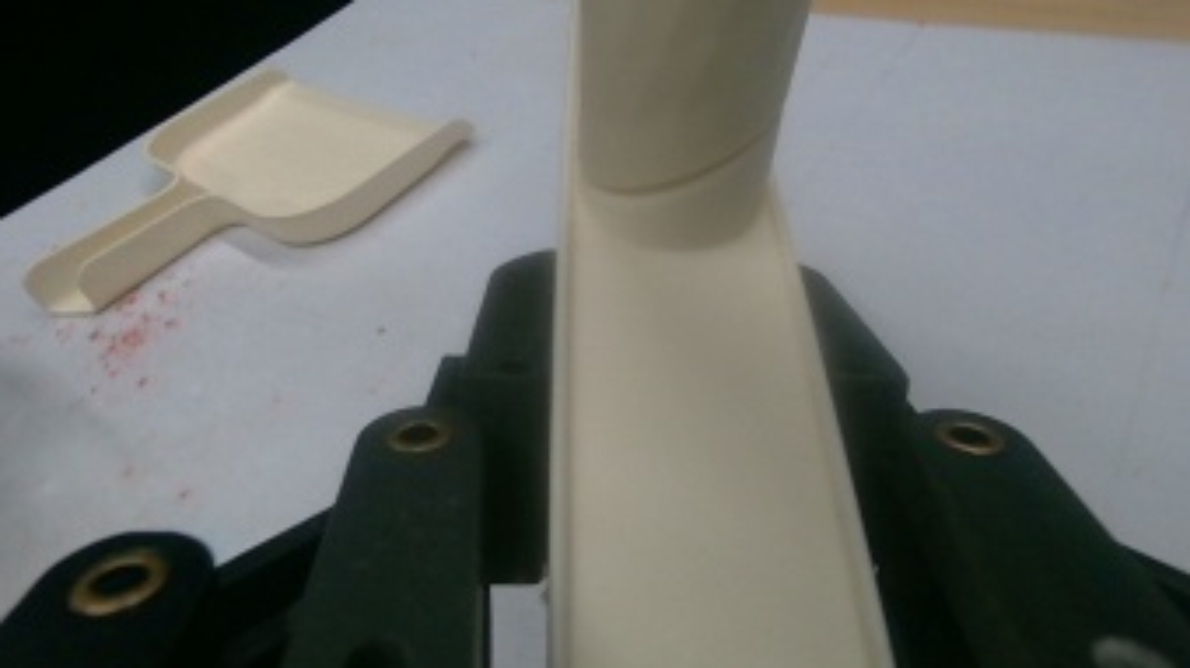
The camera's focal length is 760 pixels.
> Determine the physical width of the handle @ (99, 267). Report lengths in cm. A rough figure will do. Answer in JSON.
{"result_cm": 3}
> The handle @ (99, 267) — real length (cm)? A rough figure will do. Answer in JSON.
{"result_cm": 9}
> How far does the handle @ (99, 267) lie from the point of view of this shot (cm)? A rough figure will do. Answer in JSON.
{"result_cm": 32}
